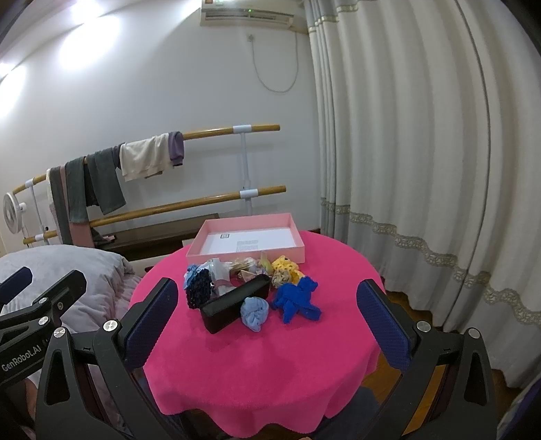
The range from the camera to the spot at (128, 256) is 131 centimetres.
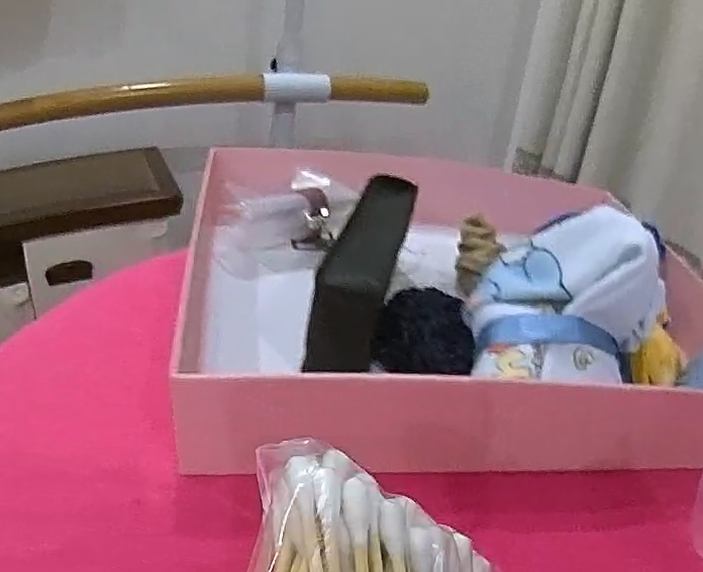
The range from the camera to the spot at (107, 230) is 112 centimetres.
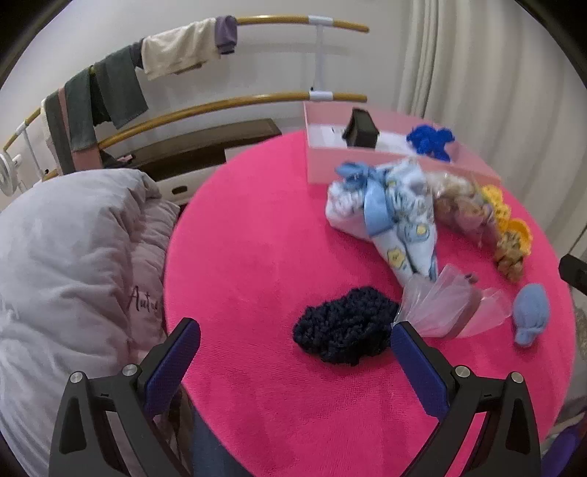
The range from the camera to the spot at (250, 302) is 16 centimetres.
